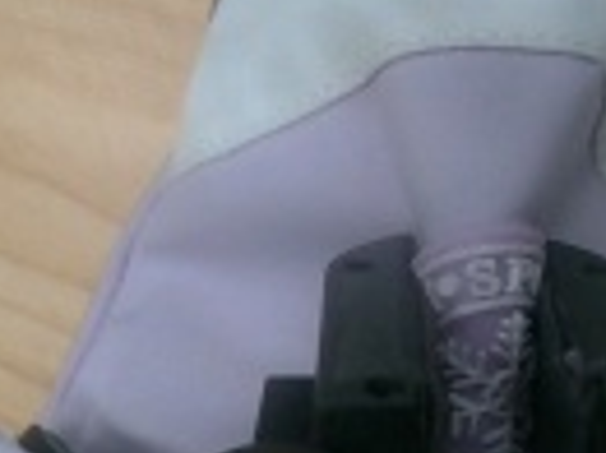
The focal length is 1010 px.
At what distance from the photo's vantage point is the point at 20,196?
0.561 feet

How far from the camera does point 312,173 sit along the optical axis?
4.47 inches

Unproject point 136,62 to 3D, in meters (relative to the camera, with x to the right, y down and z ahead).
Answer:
(-0.028, -0.028, 0.178)

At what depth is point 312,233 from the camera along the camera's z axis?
4.45 inches

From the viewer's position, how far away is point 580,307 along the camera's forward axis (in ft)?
0.289

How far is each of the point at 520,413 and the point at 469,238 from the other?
0.017 meters

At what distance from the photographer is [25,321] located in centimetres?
16.0

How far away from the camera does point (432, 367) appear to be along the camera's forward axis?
0.299ft

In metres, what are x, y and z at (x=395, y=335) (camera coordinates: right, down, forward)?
(0.008, 0.009, 0.085)

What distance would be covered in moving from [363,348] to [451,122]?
27mm

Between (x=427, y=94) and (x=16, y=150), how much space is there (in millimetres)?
97

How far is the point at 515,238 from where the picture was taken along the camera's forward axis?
0.095m

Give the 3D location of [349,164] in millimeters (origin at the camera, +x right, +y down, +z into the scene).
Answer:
(5, -7, 111)

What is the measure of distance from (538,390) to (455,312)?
11 millimetres

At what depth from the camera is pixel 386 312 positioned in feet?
0.295

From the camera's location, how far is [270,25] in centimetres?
11.7
